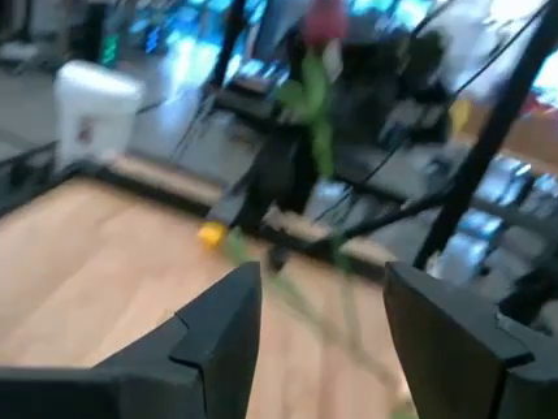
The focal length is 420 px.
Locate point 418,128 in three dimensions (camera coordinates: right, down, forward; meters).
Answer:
(0.135, -0.079, 0.408)

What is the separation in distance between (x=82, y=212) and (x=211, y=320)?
30.14 inches

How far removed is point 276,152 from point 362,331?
1.170ft

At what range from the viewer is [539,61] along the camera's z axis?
67.1cm

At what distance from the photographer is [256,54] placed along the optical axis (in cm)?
127.8

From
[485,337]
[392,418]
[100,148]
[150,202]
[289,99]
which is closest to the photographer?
[485,337]

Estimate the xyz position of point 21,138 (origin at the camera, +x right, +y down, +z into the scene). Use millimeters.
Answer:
(-1870, -514, 3069)

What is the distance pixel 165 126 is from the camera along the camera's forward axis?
13.274 ft

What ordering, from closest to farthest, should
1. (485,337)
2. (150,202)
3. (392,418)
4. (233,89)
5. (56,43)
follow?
1. (485,337)
2. (392,418)
3. (150,202)
4. (233,89)
5. (56,43)

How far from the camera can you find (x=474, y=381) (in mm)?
64

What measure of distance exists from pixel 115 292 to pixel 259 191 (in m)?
0.334

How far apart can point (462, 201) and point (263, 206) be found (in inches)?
15.04

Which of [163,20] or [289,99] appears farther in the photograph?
[163,20]

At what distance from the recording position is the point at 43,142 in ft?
10.241

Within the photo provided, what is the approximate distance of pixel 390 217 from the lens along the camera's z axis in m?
0.818

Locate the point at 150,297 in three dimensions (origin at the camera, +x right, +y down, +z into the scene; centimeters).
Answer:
(-18.9, 12.9, 61.9)

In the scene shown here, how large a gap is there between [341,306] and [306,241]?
0.183 m

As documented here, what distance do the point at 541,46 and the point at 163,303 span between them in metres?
0.710

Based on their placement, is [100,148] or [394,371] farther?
[100,148]

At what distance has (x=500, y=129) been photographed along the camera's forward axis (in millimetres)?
722

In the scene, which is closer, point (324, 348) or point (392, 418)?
point (392, 418)

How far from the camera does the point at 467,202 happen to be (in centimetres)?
77.8

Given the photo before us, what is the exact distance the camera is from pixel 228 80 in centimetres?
137.9
